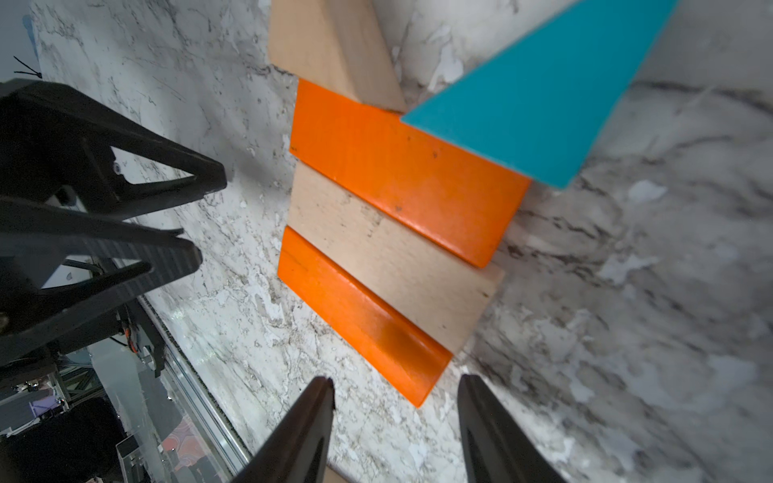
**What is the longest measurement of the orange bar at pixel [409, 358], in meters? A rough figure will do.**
0.08 m

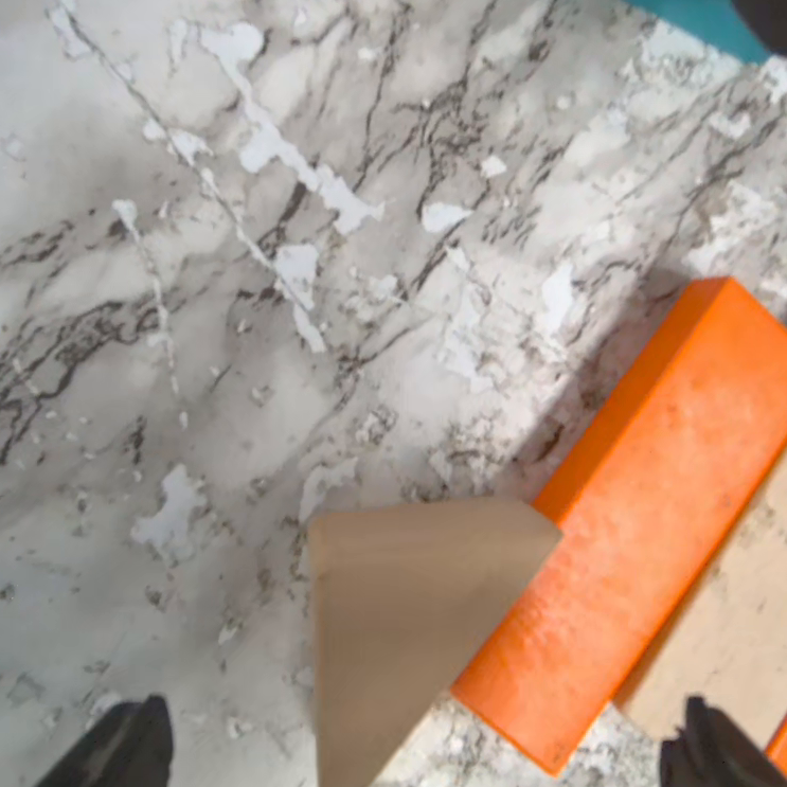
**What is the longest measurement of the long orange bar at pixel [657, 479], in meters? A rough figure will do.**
0.09 m

